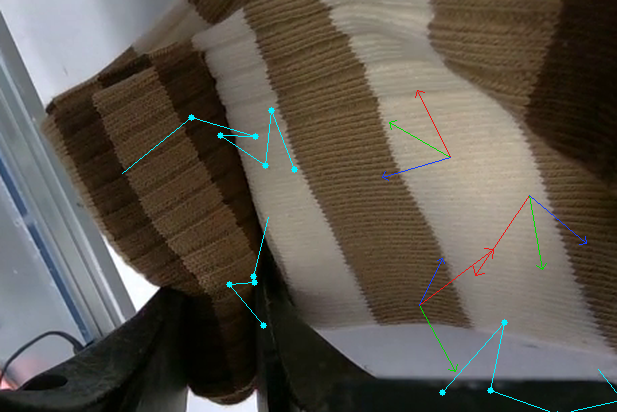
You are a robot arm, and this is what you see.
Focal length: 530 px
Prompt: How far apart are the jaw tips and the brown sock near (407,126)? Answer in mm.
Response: 75

